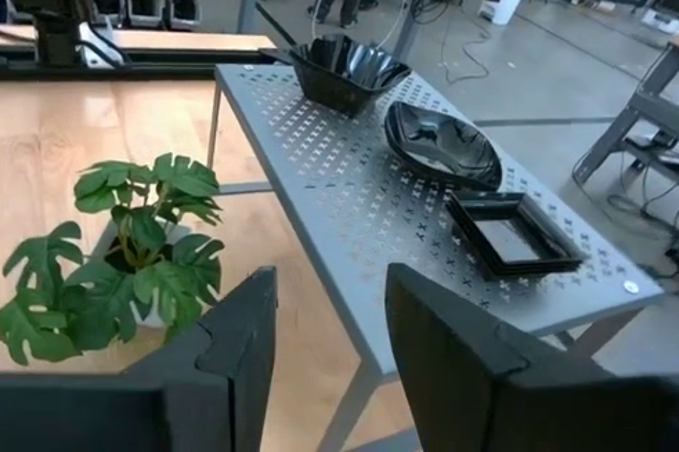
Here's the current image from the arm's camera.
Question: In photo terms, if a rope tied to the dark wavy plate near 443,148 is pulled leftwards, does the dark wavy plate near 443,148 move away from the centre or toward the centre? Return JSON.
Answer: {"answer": "toward the centre"}

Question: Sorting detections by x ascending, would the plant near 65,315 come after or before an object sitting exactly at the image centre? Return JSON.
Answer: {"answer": "before"}

